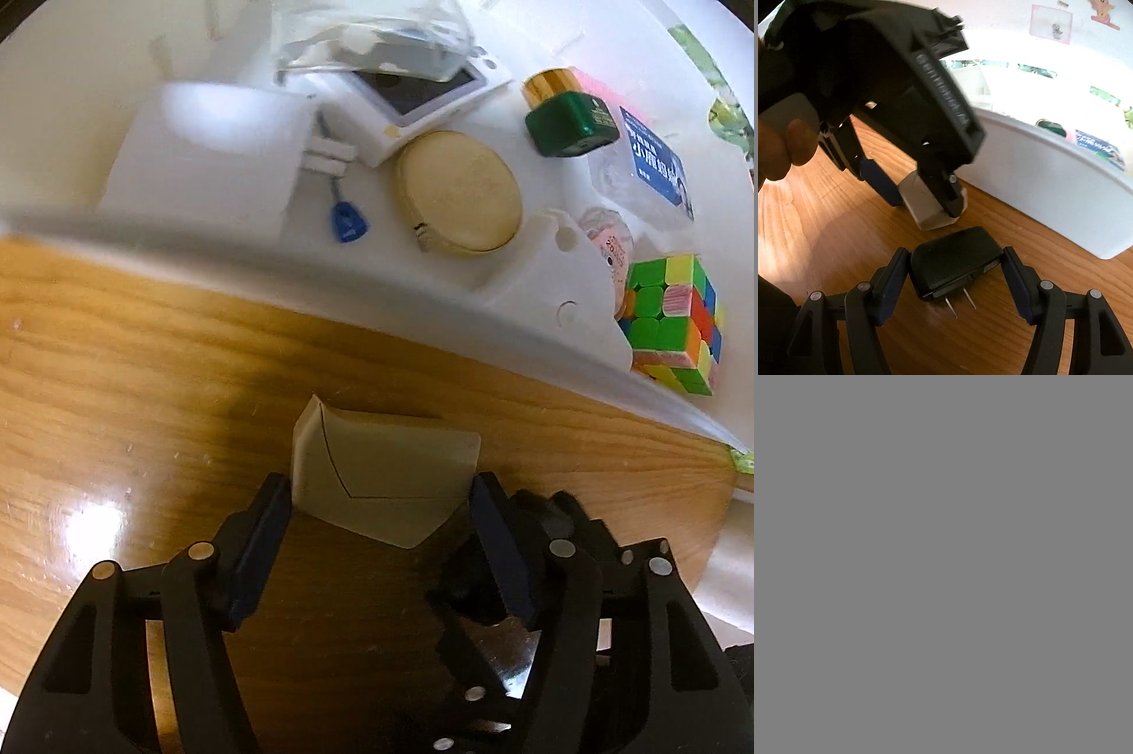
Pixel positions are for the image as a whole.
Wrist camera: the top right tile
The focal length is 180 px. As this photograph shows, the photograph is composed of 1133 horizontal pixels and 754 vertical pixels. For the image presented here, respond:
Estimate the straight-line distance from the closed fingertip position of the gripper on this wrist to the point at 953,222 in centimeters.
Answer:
2.9

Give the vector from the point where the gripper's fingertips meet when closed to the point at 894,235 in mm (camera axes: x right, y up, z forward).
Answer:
(-53, 7, 22)

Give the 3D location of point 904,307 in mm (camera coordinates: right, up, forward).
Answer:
(-31, -84, 103)

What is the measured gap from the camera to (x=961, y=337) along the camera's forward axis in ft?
0.281

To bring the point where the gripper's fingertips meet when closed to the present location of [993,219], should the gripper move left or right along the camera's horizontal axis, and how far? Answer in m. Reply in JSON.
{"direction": "right", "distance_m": 0.033}

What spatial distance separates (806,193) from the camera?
0.207 m

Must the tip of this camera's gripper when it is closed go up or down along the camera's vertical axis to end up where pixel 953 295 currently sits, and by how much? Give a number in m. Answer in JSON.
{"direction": "down", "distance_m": 0.027}

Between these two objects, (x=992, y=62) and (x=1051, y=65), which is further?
(x=992, y=62)

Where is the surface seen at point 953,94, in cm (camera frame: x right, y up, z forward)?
(0.3, 3.4, 5.9)

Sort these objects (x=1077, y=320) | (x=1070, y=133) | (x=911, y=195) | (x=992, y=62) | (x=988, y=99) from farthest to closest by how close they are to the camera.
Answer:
1. (x=988, y=99)
2. (x=992, y=62)
3. (x=1070, y=133)
4. (x=911, y=195)
5. (x=1077, y=320)

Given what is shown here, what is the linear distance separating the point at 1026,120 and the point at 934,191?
25.6 centimetres

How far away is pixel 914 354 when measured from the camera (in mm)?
78

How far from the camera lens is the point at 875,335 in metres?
0.043

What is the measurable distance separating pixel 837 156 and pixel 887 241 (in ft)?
0.281

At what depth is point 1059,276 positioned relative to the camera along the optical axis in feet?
0.341

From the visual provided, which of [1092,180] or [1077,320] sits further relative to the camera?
[1092,180]

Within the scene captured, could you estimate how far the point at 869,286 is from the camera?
0.227 feet

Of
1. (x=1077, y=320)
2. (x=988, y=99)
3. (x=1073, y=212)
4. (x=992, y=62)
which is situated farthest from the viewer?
(x=988, y=99)

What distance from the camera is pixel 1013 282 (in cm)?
8.0

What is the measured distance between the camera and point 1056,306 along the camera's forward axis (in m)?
0.049

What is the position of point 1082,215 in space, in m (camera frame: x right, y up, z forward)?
(0.096, -0.017, 0.097)

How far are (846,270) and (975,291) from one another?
11.0 cm

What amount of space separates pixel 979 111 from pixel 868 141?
0.742 ft

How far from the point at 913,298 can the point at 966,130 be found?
0.373 feet

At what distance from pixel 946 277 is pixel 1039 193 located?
88 mm

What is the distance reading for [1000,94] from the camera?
1.009ft

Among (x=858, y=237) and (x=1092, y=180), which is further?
(x=858, y=237)
